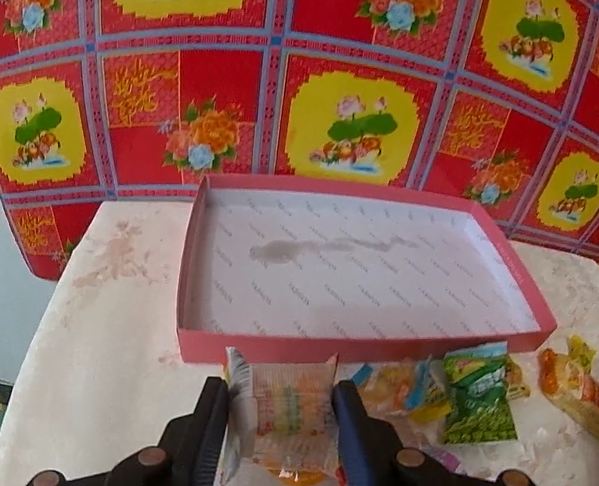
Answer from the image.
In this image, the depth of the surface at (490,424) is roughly 17.0 cm.
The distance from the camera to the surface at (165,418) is 16.7 cm.
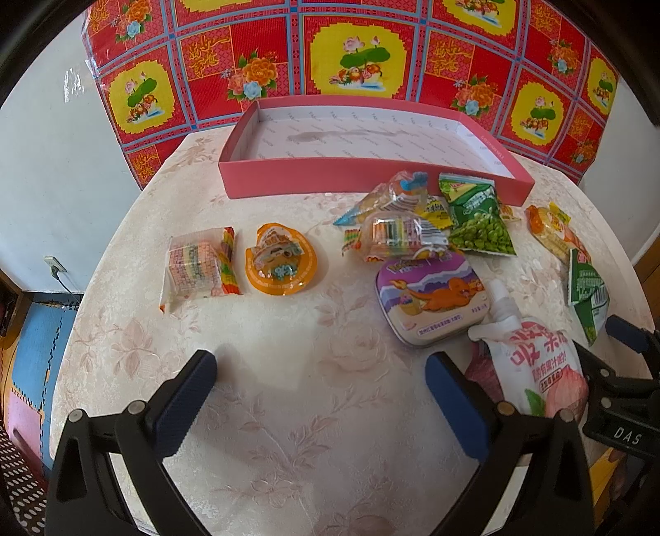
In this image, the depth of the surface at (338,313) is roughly 12.6 cm.
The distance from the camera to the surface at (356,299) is 13.0 cm.
